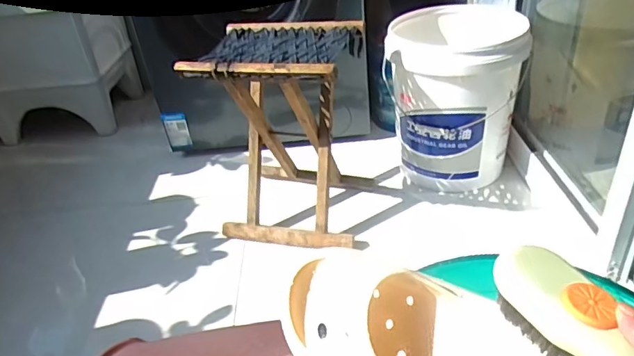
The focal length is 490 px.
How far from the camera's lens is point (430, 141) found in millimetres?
1146

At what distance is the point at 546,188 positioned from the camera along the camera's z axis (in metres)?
1.147

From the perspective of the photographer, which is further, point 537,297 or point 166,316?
point 166,316

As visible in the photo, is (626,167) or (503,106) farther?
(503,106)

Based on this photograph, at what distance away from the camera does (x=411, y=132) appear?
119.3 cm

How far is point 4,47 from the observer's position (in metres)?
1.566

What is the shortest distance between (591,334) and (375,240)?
845 mm

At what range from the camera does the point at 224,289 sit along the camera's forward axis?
1022mm

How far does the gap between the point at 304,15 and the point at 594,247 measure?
2.689 ft

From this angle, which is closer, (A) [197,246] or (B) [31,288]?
(A) [197,246]

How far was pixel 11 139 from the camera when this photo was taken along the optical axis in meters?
1.716

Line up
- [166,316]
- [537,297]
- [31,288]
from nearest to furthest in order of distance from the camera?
[537,297], [166,316], [31,288]

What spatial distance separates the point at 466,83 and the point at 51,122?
1391mm

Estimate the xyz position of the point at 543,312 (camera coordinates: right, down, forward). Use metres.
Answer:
(0.118, 0.070, 0.257)

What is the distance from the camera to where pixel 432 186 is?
1219 mm

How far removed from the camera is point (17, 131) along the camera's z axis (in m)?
1.716

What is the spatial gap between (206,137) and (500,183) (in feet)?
2.738

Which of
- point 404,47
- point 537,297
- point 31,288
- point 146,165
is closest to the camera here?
point 537,297

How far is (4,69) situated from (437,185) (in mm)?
1417

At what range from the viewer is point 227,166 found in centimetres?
142.2

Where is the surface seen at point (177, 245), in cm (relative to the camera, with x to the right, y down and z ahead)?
(-32.6, 15.7, 115.8)

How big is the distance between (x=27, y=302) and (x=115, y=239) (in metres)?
0.789

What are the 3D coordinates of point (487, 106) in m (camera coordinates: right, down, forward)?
(0.372, -0.157, 1.078)
